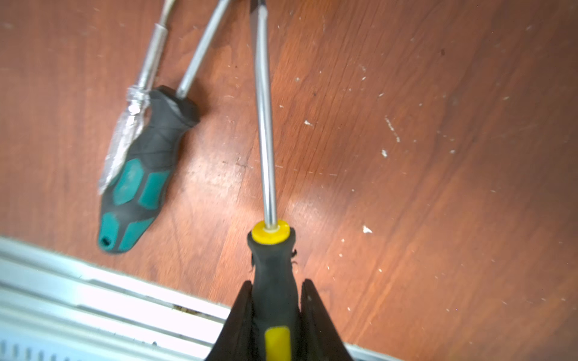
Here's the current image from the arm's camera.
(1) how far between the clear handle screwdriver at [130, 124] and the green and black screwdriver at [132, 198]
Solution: ~5.0cm
